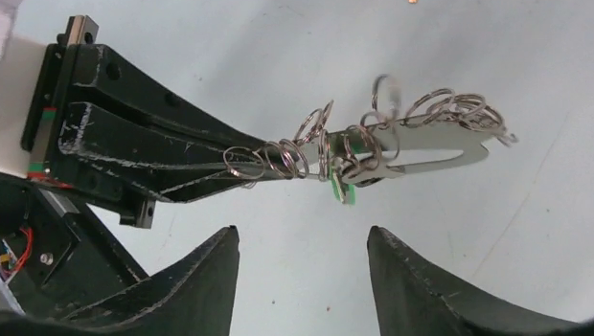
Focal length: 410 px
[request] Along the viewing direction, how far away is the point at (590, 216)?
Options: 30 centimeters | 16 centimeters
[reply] 30 centimeters
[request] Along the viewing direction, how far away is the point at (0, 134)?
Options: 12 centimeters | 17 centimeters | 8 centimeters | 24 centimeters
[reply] 17 centimeters
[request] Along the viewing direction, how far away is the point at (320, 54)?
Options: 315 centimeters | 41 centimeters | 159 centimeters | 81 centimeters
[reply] 41 centimeters
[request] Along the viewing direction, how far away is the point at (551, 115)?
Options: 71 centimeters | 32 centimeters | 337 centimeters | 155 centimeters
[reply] 32 centimeters
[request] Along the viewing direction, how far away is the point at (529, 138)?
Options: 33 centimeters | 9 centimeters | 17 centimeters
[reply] 33 centimeters
